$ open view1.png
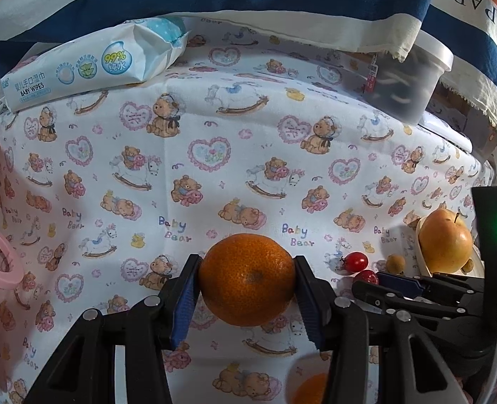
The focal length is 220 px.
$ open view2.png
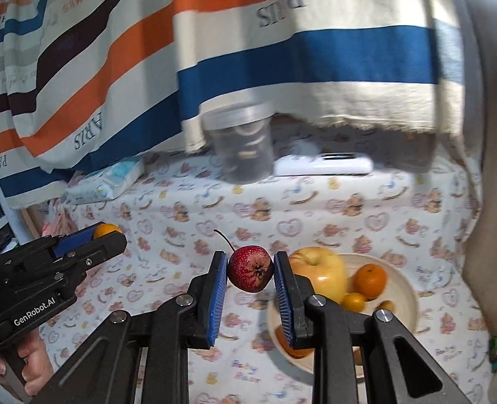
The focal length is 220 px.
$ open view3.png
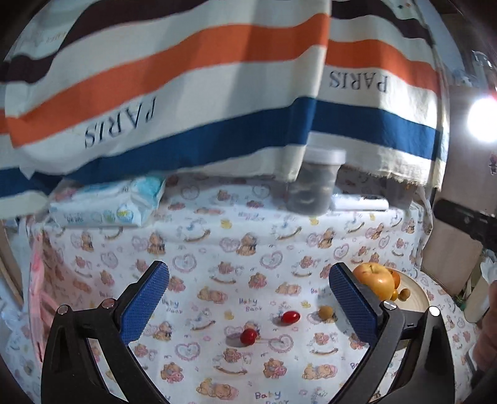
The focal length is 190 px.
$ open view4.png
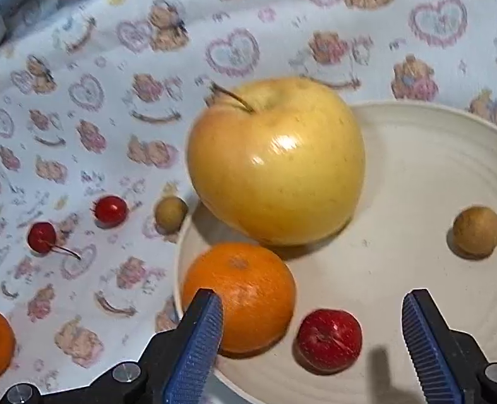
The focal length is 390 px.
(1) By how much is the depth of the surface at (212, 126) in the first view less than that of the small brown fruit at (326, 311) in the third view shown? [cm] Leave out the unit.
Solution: 8.6
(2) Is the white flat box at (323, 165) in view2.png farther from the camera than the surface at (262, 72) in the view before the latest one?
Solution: Yes
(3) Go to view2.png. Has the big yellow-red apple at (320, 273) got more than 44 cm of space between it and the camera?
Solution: No
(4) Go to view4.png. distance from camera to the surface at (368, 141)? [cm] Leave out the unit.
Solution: 23.0
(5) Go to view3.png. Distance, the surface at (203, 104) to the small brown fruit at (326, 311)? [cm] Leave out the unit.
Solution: 35.0
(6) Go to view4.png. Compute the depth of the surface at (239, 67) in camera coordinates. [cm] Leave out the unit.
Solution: 24.6
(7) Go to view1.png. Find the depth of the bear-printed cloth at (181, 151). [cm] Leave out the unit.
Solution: 17.6
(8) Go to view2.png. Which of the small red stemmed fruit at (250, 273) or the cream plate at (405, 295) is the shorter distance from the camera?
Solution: small red stemmed fruit
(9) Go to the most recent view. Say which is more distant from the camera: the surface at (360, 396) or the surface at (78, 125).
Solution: surface at (78, 125)
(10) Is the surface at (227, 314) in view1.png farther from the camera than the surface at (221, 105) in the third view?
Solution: No
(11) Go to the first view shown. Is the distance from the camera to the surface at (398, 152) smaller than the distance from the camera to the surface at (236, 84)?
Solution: No
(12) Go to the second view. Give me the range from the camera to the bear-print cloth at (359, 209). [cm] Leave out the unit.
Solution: 28.3
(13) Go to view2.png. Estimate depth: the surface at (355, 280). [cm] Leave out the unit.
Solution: 25.9
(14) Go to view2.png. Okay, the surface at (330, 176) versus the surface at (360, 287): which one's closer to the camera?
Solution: surface at (360, 287)
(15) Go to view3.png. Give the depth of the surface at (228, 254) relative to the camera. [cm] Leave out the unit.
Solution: 26.9
